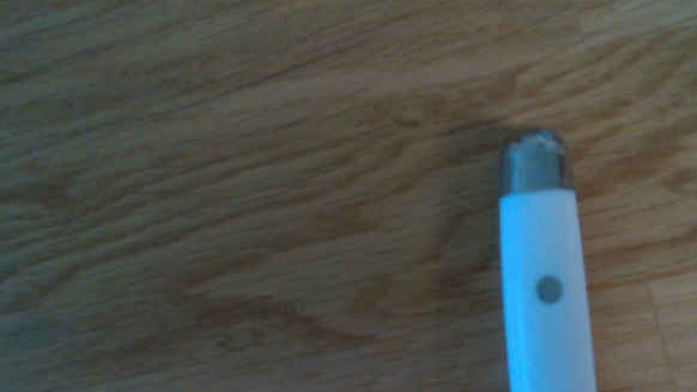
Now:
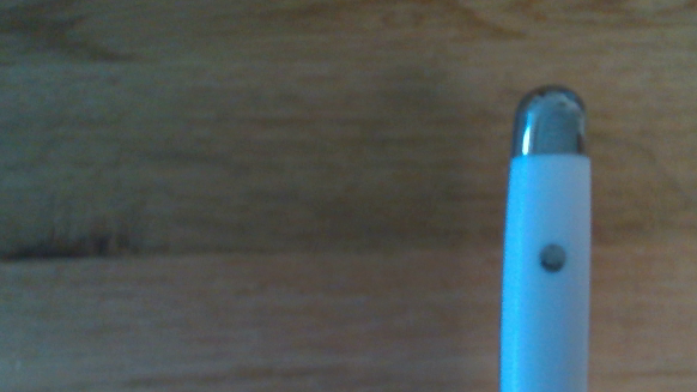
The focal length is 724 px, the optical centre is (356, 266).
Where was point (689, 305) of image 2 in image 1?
out of view
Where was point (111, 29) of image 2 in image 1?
out of view
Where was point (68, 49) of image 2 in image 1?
out of view
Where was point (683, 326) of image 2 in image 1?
out of view
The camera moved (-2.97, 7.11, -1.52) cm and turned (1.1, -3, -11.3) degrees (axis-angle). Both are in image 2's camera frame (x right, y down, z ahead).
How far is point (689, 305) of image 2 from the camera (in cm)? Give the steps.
In image 1: out of view, so can't triangulate
Depth ≈ 15.0 cm
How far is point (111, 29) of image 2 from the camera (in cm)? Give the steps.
In image 1: out of view, so can't triangulate
Depth ≈ 16.6 cm
